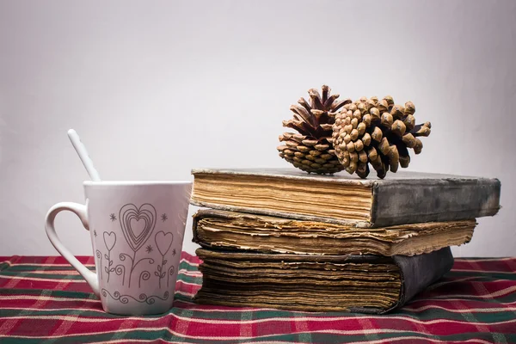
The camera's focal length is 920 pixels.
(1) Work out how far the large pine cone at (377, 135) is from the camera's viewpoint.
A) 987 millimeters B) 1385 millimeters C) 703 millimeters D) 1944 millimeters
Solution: C)
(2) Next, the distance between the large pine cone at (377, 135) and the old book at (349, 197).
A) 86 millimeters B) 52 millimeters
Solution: B)
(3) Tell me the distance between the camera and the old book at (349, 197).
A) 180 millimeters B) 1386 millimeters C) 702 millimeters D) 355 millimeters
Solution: C)
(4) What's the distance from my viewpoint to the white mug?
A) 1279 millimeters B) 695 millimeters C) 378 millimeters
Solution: B)
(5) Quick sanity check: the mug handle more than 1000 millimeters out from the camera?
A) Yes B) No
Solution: B)
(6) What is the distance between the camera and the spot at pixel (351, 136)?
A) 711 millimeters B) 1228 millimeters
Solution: A)
